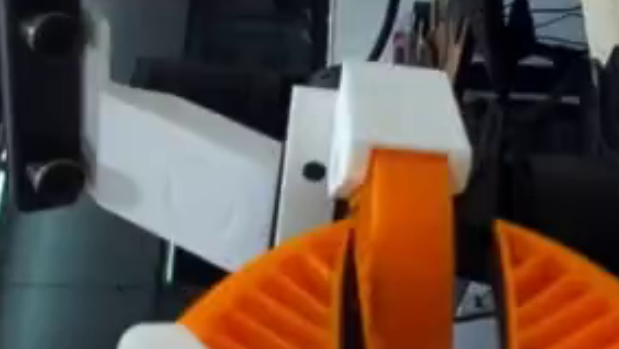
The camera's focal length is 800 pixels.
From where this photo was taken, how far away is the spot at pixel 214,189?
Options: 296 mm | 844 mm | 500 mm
296 mm
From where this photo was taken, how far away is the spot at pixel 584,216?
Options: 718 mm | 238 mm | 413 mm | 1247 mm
413 mm
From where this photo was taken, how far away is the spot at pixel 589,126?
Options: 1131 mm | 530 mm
530 mm
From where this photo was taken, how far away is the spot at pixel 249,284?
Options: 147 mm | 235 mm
147 mm
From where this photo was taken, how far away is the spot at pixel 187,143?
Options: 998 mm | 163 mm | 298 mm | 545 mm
298 mm
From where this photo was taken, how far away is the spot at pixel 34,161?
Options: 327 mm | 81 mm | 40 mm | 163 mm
327 mm
